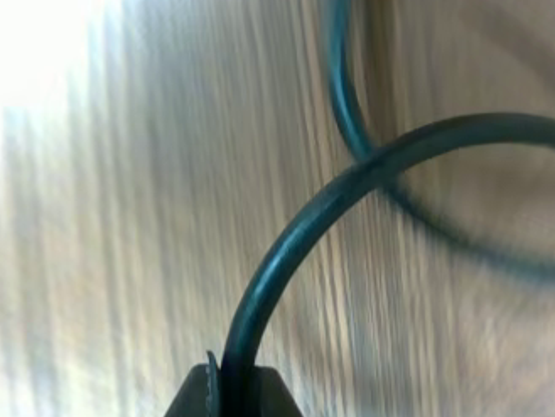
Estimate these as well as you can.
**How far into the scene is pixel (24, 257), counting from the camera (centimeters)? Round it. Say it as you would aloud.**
thirteen centimetres

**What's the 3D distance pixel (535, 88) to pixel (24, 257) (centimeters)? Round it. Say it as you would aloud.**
twelve centimetres

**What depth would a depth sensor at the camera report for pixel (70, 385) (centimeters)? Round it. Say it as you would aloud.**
thirteen centimetres

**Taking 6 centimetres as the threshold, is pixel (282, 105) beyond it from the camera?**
yes

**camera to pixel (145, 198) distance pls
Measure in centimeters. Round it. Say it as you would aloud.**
thirteen centimetres

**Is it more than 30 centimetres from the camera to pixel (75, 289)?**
no

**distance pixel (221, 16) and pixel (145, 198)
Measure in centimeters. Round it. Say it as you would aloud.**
five centimetres

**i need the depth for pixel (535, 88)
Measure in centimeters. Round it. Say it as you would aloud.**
twelve centimetres

